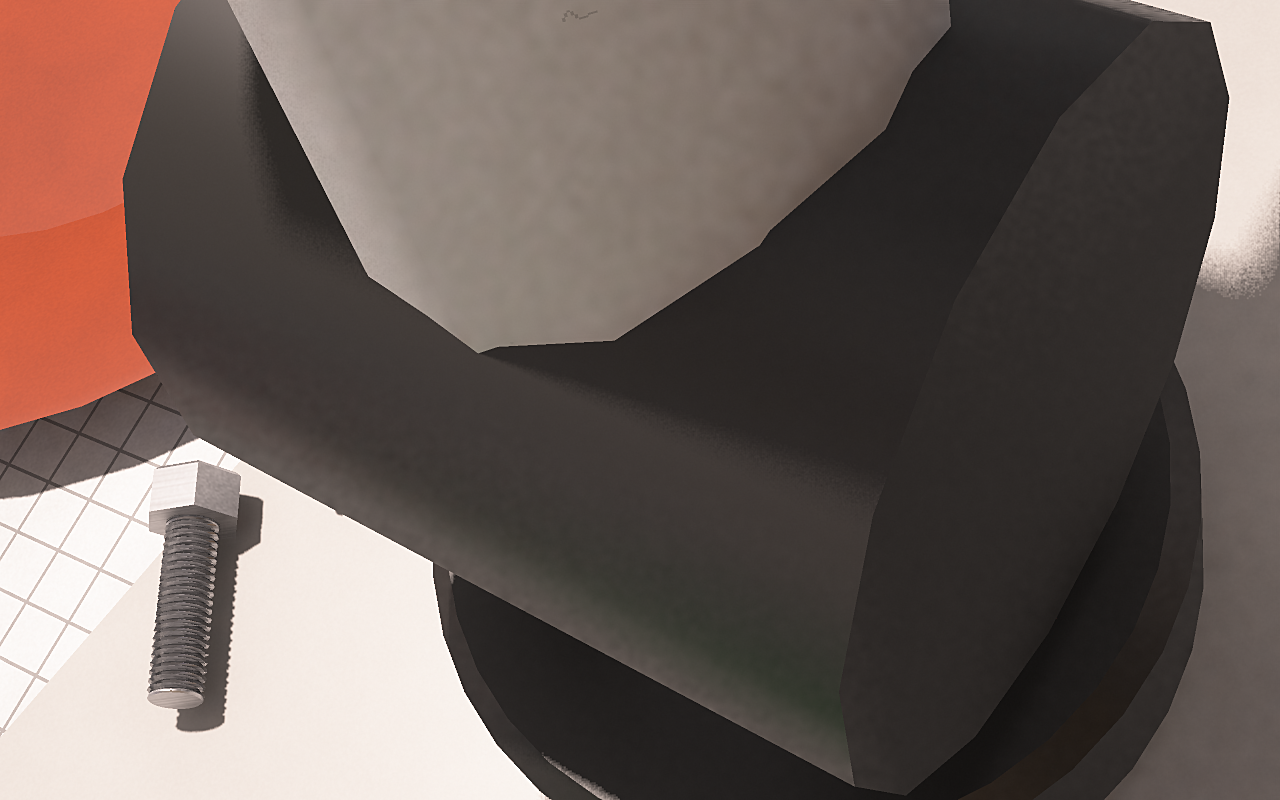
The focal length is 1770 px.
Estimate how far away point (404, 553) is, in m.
0.318
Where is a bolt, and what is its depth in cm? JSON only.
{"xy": [187, 573], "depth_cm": 31.6}
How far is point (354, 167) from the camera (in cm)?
16.1
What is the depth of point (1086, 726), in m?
0.237
